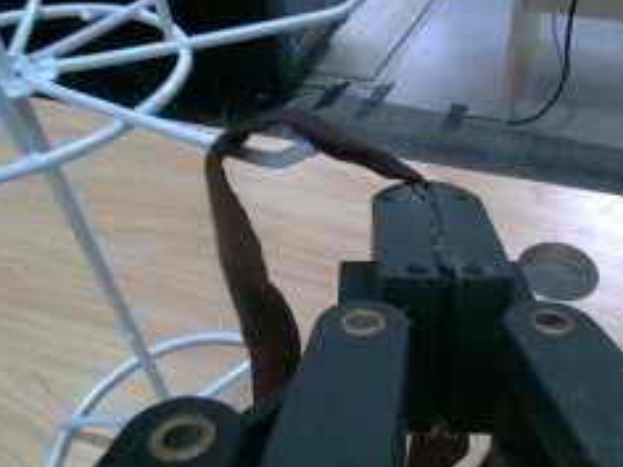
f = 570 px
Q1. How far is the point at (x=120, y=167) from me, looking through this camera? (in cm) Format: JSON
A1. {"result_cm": 48}

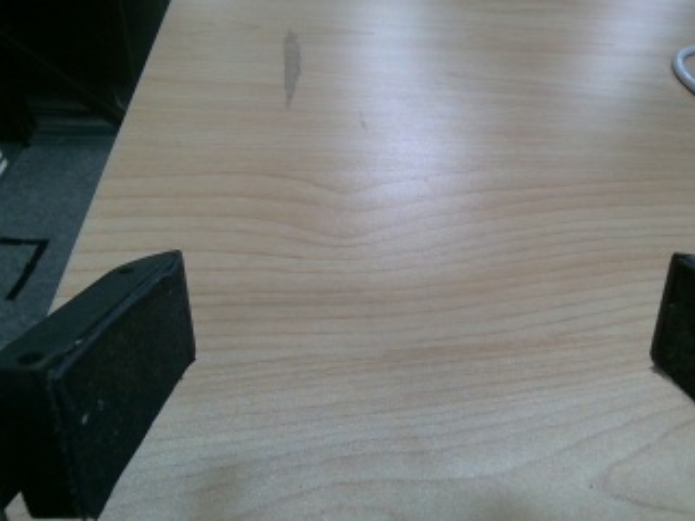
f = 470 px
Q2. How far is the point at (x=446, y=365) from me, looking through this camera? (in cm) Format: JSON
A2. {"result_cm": 14}

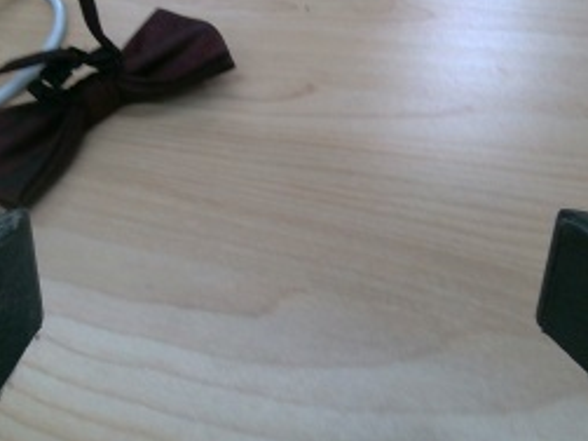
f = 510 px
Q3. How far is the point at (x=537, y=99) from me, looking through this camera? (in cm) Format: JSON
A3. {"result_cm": 21}

